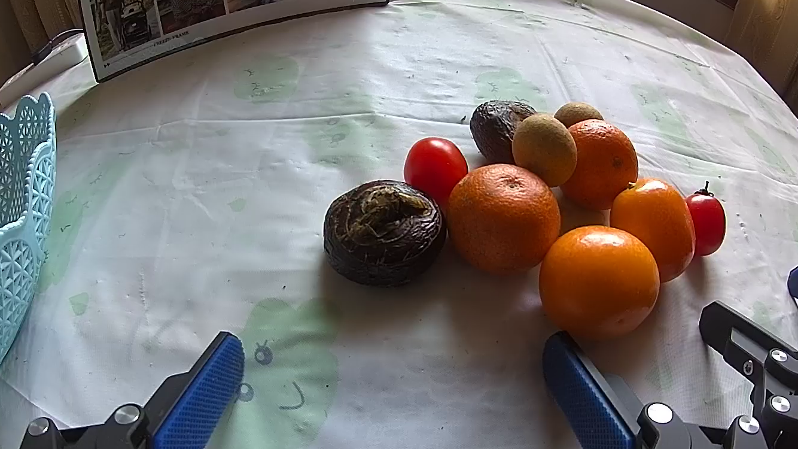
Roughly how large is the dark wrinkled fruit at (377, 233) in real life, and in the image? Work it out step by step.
Real span: about 4.0 cm
Endpoints: (323, 233), (445, 233)
Span in the image = 445 - 323 = 122 px
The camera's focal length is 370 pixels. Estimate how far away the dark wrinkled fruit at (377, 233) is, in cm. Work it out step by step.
Depth = focal length * real span / span in the image = 370 * 4.0 / 122 = 12.1 cm
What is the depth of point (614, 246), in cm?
9.7
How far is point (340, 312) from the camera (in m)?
0.121
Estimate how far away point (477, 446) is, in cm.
9.5
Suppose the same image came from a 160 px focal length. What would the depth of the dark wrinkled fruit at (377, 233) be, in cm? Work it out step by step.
Depth = focal length * real span / span in the image = 160 * 4.0 / 122 = 5.2 cm
